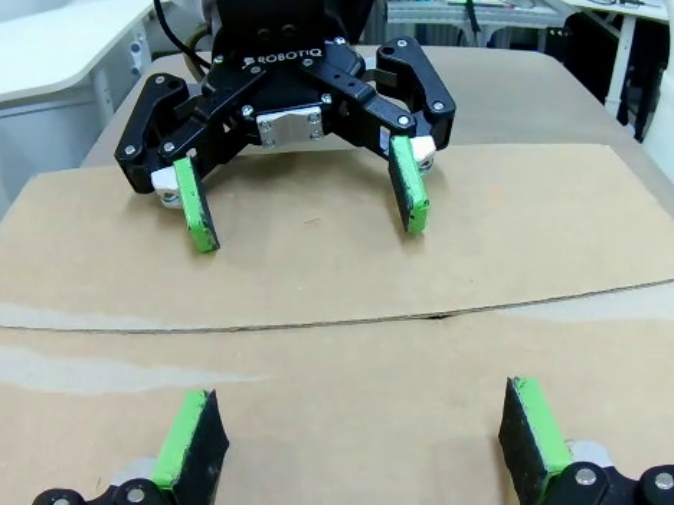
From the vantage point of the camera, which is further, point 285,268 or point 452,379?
point 285,268

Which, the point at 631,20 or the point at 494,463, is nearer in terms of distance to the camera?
the point at 494,463

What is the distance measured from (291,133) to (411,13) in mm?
1434

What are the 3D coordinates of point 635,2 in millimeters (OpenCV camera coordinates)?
(1089, -895, 1521)

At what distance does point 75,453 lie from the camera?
14.1 centimetres

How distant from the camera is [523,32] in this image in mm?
1754

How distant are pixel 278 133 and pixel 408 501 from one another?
0.555 ft

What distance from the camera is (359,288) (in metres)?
0.196

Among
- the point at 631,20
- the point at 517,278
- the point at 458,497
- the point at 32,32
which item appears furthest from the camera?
the point at 631,20

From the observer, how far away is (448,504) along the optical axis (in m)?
0.131

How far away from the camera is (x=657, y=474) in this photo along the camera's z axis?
8.0 cm

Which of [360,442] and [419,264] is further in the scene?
[419,264]

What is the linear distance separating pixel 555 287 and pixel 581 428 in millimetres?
62

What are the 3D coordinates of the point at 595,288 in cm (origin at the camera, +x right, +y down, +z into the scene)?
(10.1, 1.5, 18.8)

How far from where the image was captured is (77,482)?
133 millimetres

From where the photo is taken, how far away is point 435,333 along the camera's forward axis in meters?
0.178

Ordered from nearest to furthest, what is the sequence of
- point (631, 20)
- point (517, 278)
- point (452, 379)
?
point (452, 379)
point (517, 278)
point (631, 20)

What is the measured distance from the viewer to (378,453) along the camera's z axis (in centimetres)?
14.5

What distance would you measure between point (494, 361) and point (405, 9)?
5.004 ft

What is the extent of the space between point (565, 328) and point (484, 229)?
0.061 meters

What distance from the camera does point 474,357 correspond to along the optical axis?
0.558 ft

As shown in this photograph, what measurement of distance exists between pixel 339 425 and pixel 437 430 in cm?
3.0

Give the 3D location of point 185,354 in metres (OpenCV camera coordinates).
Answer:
(-0.052, 0.036, 0.173)
